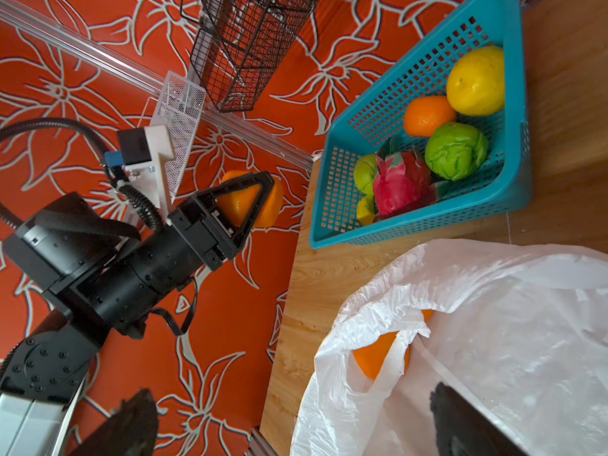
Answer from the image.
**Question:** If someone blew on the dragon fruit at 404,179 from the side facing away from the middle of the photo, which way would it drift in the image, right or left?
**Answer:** left

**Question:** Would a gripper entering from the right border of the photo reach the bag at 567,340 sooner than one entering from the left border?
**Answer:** yes

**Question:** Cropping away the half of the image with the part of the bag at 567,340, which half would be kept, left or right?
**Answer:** left

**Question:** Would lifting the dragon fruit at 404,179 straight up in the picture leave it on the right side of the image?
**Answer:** yes

